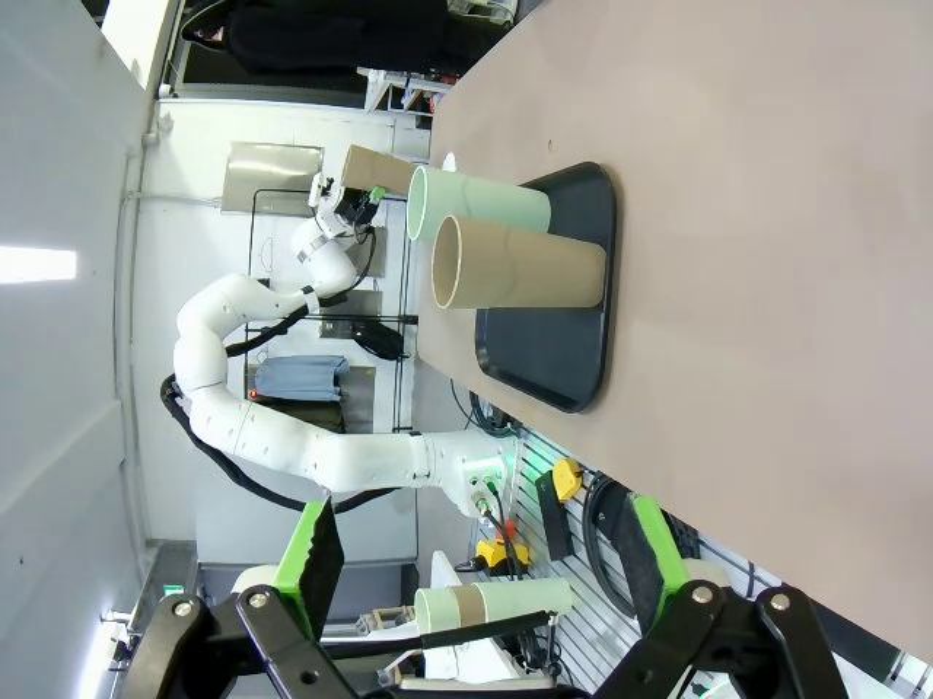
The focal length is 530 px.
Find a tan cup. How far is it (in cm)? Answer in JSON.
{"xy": [487, 265], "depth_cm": 43.9}
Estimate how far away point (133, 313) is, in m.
3.716
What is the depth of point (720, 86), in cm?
34.3
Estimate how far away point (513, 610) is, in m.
0.754
